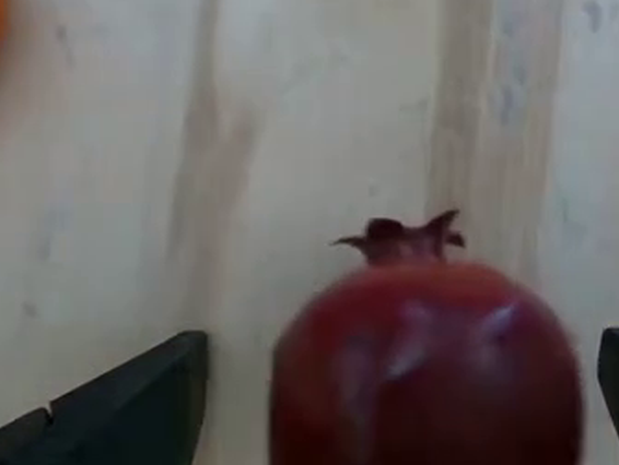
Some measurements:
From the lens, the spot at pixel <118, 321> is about 0.110 m away.
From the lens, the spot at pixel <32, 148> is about 0.113 m away.
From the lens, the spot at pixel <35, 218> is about 0.112 m away.
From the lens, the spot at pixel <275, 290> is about 0.111 m away.
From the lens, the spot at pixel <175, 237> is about 0.112 m away.
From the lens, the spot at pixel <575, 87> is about 0.116 m away.
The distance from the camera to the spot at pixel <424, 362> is 0.070 m.
